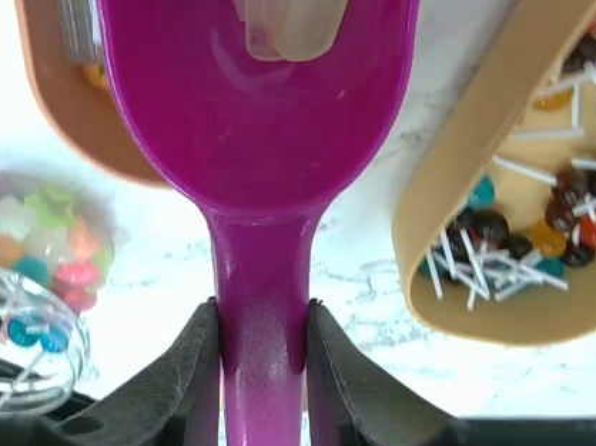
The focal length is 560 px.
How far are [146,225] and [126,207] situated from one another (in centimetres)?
1.3

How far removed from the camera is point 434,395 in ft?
1.166

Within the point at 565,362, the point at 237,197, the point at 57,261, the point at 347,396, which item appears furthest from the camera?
the point at 565,362

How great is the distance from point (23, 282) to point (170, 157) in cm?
13.1

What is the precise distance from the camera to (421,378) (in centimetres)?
34.2

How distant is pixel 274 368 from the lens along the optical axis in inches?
5.38

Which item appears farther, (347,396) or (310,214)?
(310,214)

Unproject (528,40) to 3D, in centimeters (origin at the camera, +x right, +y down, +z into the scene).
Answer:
(7.0, -5.5, 17.4)

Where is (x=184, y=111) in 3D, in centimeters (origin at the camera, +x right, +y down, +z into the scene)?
(-2.3, -2.3, 11.4)

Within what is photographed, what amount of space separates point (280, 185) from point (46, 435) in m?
0.082

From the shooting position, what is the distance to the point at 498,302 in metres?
0.253

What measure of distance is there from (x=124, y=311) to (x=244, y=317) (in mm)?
177

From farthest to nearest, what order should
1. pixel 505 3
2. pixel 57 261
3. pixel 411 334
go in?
pixel 411 334, pixel 57 261, pixel 505 3

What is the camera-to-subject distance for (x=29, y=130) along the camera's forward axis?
0.212 metres

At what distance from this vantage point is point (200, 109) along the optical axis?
4.55 inches

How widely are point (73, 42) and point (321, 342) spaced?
119 mm

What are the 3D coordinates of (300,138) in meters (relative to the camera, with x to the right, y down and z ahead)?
(0.000, -0.017, 0.117)

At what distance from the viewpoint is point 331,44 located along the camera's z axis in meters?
0.115

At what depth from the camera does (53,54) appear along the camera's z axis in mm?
159

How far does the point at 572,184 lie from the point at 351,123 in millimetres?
147

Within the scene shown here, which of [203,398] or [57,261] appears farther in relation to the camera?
[57,261]

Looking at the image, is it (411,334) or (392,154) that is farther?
(411,334)

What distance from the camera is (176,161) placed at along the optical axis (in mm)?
113
